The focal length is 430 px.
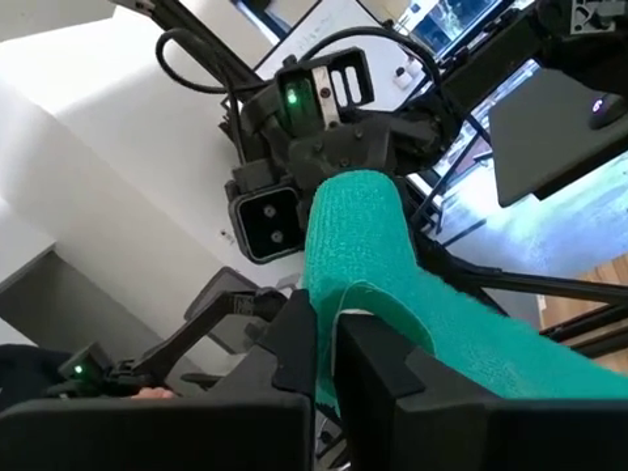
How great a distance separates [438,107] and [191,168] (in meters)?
2.929

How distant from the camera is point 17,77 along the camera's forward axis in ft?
8.684

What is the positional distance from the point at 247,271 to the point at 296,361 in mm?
2911

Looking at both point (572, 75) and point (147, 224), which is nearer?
point (572, 75)

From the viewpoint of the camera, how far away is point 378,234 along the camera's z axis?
11.3cm

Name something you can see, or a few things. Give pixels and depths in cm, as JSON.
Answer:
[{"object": "green fabric", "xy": [382, 281], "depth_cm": 9.7}]

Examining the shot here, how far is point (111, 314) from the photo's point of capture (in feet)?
11.052

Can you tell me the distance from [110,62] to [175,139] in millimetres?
778

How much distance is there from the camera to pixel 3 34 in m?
2.708

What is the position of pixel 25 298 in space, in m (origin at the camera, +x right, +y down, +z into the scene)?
(-2.219, 0.488, 3.072)

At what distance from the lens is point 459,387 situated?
6.2cm

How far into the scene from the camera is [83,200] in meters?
2.936

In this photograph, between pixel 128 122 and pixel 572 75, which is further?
pixel 128 122

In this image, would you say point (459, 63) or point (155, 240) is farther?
point (155, 240)

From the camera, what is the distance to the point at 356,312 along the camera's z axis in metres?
0.092

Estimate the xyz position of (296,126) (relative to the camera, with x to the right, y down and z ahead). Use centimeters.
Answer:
(-1.1, -6.7, 25.8)

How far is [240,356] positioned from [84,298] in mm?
1716

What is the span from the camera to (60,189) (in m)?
2.937
